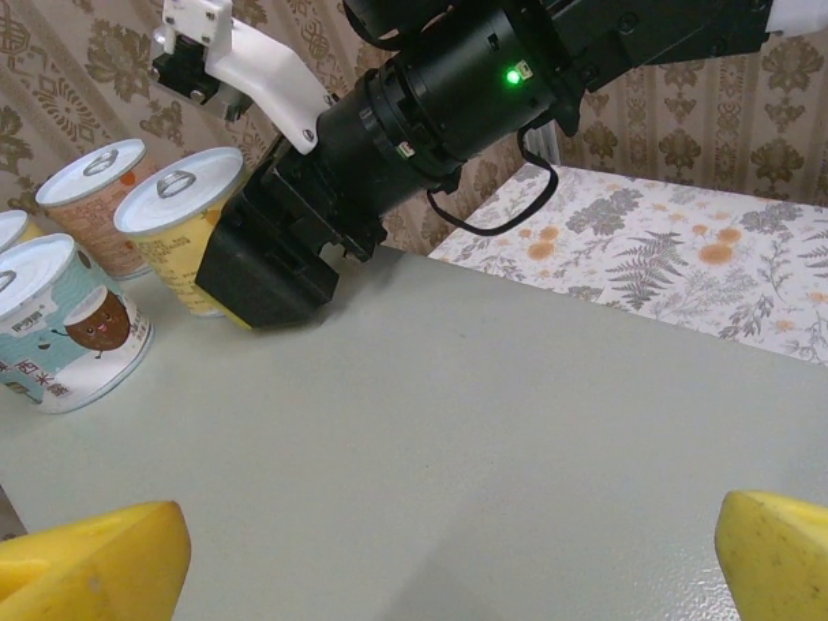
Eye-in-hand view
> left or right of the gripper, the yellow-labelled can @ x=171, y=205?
left
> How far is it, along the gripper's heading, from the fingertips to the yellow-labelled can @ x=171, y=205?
7.9 inches
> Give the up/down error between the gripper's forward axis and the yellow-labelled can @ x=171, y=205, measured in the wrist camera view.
up by 0.4 inches
